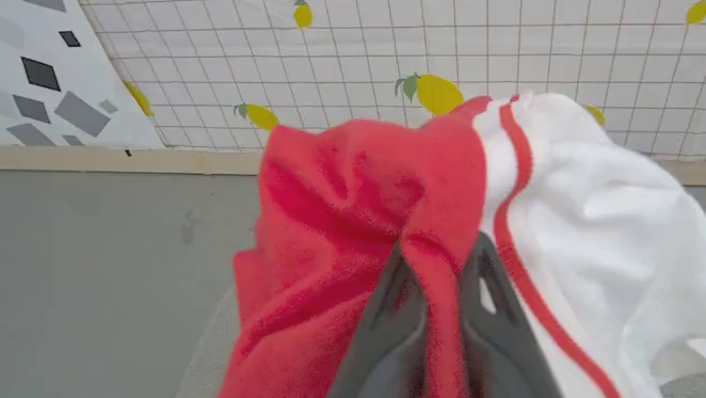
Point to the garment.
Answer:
(343, 197)

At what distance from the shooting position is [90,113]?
43.02 inches

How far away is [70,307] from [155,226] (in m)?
0.207

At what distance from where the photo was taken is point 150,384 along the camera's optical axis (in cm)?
85.7

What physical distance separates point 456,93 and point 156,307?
2.115ft

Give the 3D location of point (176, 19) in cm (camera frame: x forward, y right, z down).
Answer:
(89.1, -28.3, -29.1)

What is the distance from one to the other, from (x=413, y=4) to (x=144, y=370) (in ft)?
2.351

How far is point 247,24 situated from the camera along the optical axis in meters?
0.871

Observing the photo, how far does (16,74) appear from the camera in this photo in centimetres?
104.9

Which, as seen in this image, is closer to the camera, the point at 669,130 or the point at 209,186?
the point at 669,130

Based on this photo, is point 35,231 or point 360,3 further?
point 35,231

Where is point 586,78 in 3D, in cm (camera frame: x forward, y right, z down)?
(80.1, 37.5, -19.7)

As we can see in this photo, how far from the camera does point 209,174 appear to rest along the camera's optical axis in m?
1.167

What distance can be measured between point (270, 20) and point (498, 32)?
0.361 m

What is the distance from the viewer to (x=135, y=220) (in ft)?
3.675

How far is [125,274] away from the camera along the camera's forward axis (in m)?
1.026

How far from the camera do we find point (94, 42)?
0.956m

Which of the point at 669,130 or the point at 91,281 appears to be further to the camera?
the point at 91,281
